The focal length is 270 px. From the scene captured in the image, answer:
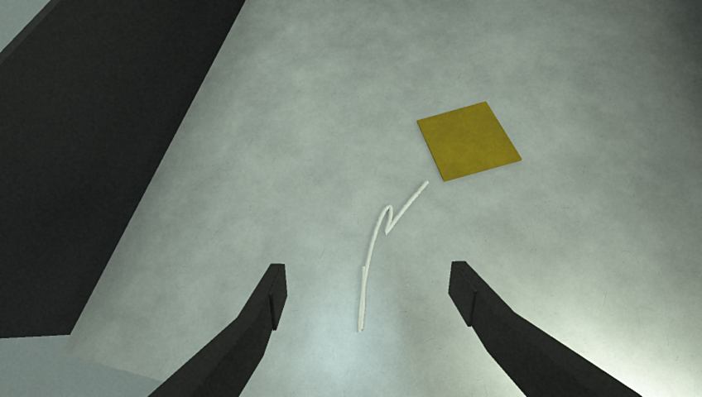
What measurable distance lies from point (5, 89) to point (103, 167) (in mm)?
154

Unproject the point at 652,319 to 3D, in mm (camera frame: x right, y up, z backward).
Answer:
(309, -124, -276)

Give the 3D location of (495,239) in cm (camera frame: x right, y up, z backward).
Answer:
(17.5, -5.0, -32.7)

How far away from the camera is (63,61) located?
1.342 feet

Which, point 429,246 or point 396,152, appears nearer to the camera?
point 429,246

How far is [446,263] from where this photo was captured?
32.3 centimetres

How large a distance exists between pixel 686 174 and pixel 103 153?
0.86 metres

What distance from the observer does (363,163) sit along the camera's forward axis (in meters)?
0.39

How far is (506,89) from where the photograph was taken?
1.363 feet

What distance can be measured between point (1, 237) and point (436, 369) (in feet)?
1.92

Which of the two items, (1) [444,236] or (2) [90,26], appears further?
(2) [90,26]

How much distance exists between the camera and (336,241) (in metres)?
0.35

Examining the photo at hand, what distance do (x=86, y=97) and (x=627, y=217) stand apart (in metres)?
0.79

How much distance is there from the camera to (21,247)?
1.275 feet

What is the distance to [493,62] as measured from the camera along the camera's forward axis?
0.44m

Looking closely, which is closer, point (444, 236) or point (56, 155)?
point (444, 236)

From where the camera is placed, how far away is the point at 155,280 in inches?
14.14
